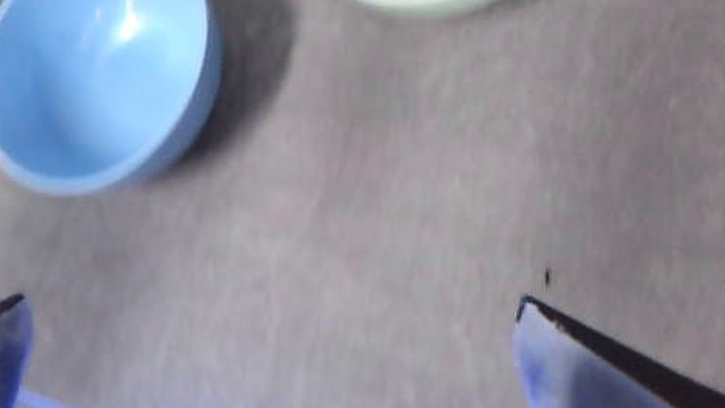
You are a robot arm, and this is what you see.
### If you want to line up with the blue bowl at 98,53, is it a left or a right move? Reply in plain English.
I'd say left.

### In this picture, how far from the camera is the blue bowl at 98,53? Reply in plain English.
Looks like 40.9 centimetres.

